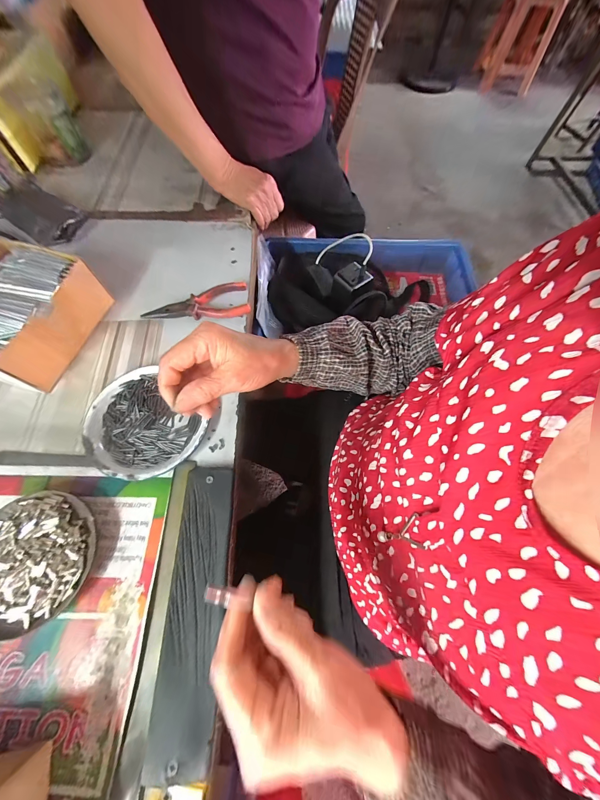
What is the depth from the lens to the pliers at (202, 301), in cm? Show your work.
Edge pixels: (140, 316), (248, 303)
Real size parallel to the image plane: about 15.5 cm
Size in the image = sqrt((248 - 140)^2 + (316 - 303)^2) = 109 px
Focal length: about 270 px
Depth = focal length * real size / size in the image = 270 * 15.5 / 109 = 38.4 cm
